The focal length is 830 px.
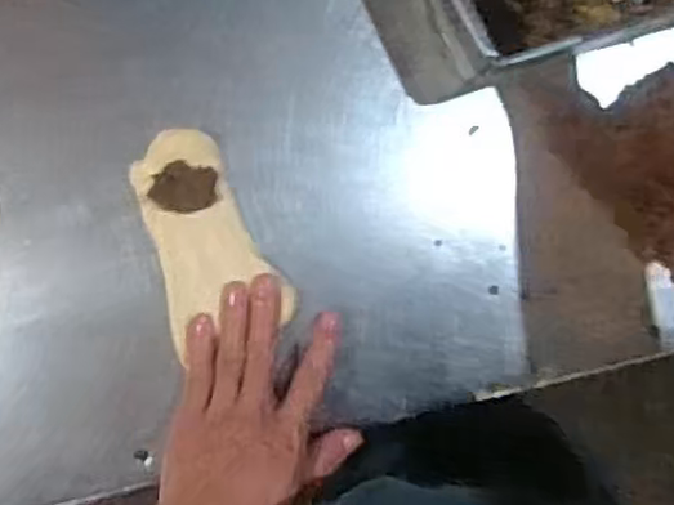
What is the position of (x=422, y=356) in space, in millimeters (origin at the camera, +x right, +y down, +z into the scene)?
(50, 66, 568)

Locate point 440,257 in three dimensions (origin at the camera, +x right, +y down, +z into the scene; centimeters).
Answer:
(6.2, 0.2, 56.4)

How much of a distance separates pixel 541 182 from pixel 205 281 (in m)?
0.223

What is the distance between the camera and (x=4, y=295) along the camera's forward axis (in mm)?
528

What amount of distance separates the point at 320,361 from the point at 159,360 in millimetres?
109

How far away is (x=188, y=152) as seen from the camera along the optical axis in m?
0.536

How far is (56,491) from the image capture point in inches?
21.54

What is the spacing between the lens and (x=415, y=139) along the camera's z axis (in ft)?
1.849

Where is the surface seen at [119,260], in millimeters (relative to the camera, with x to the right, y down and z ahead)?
(-146, 6, 543)

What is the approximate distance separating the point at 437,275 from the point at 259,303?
0.382ft

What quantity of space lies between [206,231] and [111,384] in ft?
0.407

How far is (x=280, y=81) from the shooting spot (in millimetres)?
555

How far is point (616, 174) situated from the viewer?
0.552 meters

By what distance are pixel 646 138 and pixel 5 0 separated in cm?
41.2

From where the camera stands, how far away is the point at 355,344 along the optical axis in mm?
561

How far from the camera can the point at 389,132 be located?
22.12 inches

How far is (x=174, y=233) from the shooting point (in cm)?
53.7
